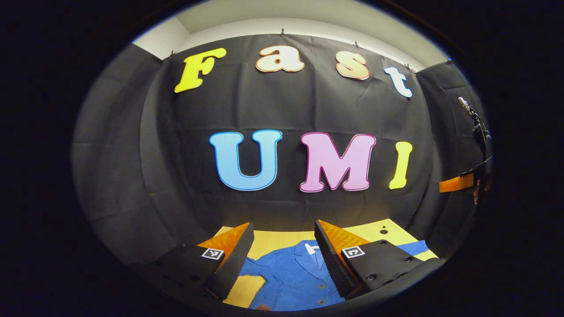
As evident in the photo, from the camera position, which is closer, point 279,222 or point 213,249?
point 213,249

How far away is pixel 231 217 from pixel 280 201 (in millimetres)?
291

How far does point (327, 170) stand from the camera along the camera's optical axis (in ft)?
1.776

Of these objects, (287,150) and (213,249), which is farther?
(287,150)

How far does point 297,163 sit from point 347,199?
0.306m

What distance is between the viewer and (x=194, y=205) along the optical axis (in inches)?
24.91

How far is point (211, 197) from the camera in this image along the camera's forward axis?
0.628 m

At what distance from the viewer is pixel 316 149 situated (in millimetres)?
521

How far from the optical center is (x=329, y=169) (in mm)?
540

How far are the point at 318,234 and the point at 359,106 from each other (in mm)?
554

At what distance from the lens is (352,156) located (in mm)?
518

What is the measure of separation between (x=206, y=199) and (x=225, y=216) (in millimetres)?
144

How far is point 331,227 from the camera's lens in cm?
11.5

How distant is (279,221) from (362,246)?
65.7 cm

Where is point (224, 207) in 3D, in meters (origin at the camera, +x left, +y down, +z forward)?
(0.288, 0.261, 0.640)

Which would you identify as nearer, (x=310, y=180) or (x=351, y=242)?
(x=351, y=242)

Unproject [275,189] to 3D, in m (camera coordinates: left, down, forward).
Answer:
(0.026, 0.134, 0.598)

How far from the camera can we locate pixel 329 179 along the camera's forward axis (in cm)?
55.3

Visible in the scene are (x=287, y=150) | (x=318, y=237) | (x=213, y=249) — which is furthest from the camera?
(x=287, y=150)

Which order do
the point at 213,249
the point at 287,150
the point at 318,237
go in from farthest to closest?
the point at 287,150
the point at 318,237
the point at 213,249

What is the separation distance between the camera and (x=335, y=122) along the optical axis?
1.624ft

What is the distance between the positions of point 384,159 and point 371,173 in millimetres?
99

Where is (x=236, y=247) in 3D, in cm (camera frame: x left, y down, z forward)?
(3.4, 7.3, 8.4)
